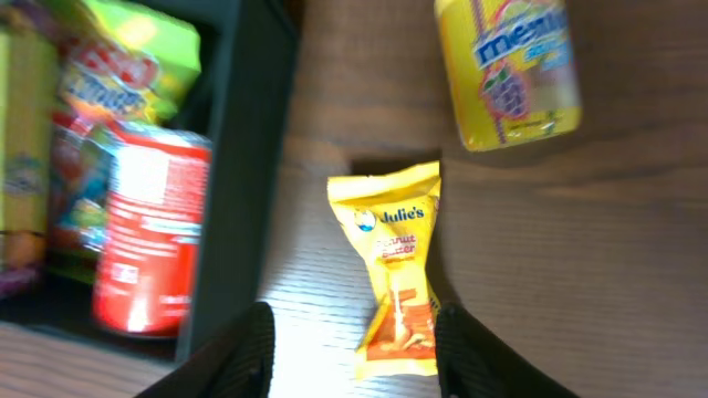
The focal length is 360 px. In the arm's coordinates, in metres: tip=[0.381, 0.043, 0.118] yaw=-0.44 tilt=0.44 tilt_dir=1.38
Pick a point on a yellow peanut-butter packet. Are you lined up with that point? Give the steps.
Yellow peanut-butter packet: at (395, 265)
Where the gripper would land: (373, 258)
Error right in the picture ≈ 0.012 m
Error up in the picture ≈ -0.003 m
Picture right, in the arm's axes = (cos(yaw), sin(yaw)) = (cos(-0.44), sin(-0.44)) = (0.905, -0.426)
Picture up, in the arm's axes = (-sin(yaw), cos(yaw)) = (0.426, 0.905)
Move = error right · picture right + error up · picture up = 0.012 · (0.905, -0.426) + (-0.003) · (0.426, 0.905) = (0.010, -0.008) m
Goal = tip + move = (0.381, 0.043) + (0.010, -0.008) = (0.391, 0.035) m
Length of the move = √(0.010² + (-0.008)²) = 0.013 m
Lined up (within 0.02 m)? 0.013 < 0.02, so yes
